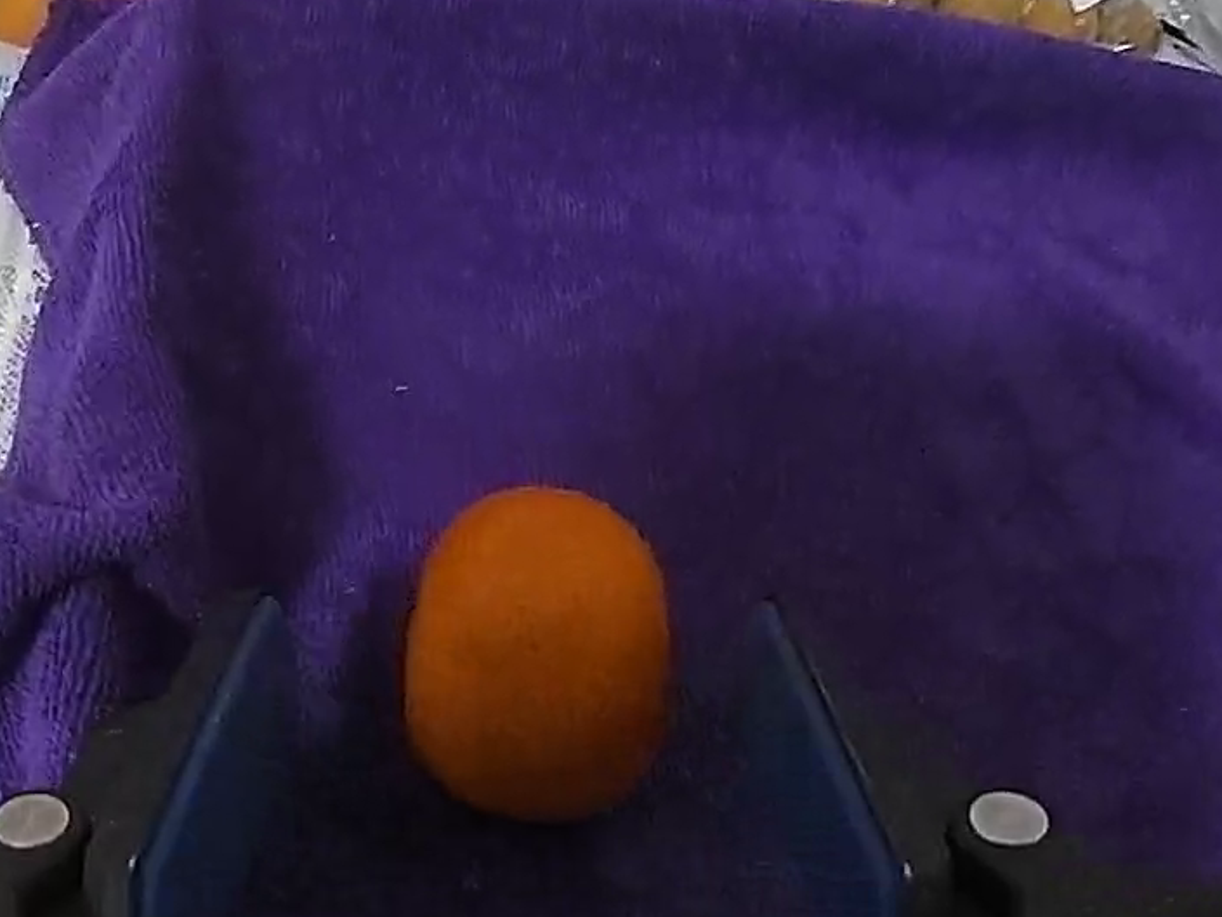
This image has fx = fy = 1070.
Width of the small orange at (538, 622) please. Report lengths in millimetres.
32 millimetres
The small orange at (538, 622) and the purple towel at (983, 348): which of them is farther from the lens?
The purple towel
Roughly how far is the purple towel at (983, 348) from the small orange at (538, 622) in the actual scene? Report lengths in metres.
0.13 metres
